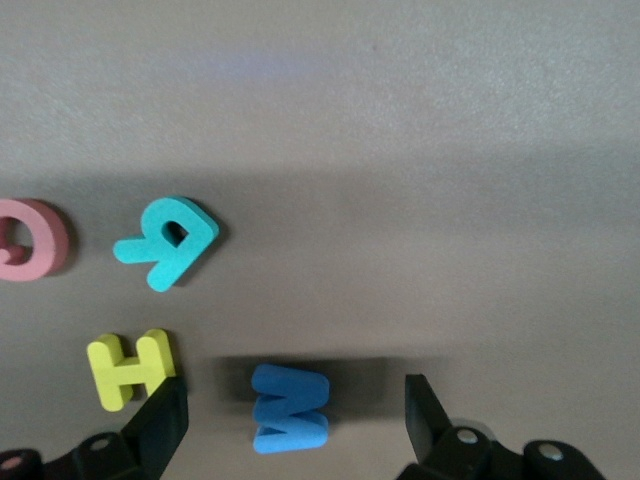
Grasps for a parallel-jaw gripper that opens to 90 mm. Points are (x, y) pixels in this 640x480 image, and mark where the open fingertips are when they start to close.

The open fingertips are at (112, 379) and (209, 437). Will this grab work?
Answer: No

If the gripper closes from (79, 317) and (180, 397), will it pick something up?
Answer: Yes

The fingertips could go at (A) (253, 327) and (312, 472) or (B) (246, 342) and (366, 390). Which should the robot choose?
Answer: A

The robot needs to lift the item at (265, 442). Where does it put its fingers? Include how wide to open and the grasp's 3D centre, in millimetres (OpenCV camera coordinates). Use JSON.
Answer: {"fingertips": [[267, 341], [308, 457]], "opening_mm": 58, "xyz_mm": [-14, 68, 163]}

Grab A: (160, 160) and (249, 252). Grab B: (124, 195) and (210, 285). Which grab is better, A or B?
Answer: B

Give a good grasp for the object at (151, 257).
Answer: [[122, 194], [217, 281]]

